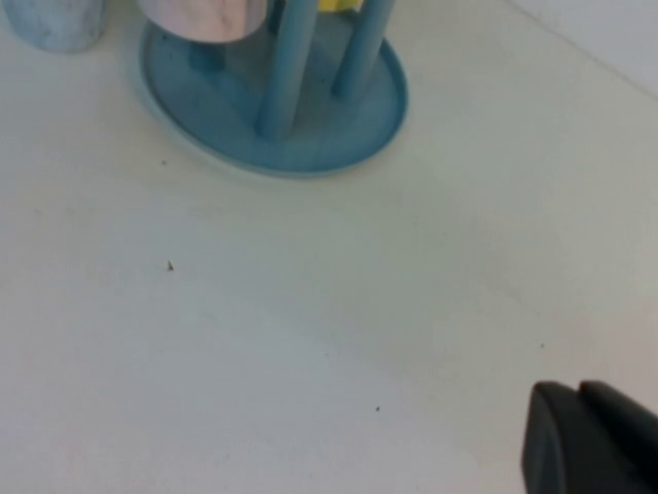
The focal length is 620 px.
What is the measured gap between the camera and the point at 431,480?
0.33 metres

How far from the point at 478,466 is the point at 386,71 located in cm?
28.8

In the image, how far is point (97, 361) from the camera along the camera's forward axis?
1.033 feet

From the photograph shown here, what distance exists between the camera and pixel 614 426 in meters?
0.10

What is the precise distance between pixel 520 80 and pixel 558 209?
12.4cm

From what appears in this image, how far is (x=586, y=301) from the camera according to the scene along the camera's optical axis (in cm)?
41.8

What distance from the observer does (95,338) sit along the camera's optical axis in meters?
0.32

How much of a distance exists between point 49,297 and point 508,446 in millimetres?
260

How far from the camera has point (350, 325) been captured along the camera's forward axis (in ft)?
1.19

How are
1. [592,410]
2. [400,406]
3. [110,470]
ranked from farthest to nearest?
[400,406], [110,470], [592,410]

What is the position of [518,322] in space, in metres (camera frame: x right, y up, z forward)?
(0.121, -0.039, 0.394)

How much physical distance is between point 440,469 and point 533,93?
320mm

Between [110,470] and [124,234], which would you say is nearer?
[110,470]

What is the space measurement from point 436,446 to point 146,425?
0.500 ft

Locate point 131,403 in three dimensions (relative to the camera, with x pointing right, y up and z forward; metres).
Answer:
(-0.097, -0.071, 0.309)

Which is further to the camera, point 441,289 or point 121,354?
point 441,289

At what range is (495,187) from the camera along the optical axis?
0.45 meters

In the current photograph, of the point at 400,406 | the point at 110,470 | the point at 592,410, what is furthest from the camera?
the point at 400,406

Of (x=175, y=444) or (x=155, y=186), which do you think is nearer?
(x=175, y=444)

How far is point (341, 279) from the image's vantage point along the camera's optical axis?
14.76 inches

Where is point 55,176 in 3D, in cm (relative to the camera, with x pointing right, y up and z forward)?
(-15.5, 4.8, 35.9)

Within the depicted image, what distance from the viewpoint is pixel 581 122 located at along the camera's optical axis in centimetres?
50.7

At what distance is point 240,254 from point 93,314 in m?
0.09
